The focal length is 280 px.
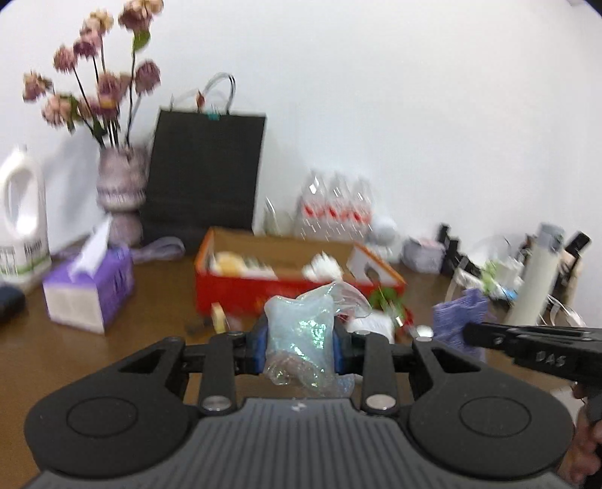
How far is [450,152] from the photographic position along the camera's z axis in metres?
0.728

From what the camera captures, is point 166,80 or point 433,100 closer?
point 166,80

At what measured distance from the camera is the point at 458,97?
2.214ft

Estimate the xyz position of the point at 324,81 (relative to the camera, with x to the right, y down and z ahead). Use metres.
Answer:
(0.062, -0.440, 0.626)

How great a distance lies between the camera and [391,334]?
336mm

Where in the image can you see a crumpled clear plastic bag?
[301,331]

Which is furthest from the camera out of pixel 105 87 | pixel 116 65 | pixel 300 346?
pixel 116 65

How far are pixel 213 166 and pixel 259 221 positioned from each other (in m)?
0.201

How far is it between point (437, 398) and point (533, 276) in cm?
48.4

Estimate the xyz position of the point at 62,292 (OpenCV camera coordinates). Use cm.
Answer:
(-30.4, 5.1, 26.0)

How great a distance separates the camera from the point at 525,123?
722mm

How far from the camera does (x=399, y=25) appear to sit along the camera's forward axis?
58.4 centimetres

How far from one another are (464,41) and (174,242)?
1057mm

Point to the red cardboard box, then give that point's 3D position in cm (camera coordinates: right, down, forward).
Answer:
(233,287), at (-9.2, 4.9, 38.0)

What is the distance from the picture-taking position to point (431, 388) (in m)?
0.064

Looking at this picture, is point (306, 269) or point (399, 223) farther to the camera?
point (399, 223)

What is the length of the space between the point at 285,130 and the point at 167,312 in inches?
20.06

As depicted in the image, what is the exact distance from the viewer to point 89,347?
259 millimetres

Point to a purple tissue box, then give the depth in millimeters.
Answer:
(88, 296), 270 millimeters

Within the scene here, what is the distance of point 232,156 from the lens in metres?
0.561
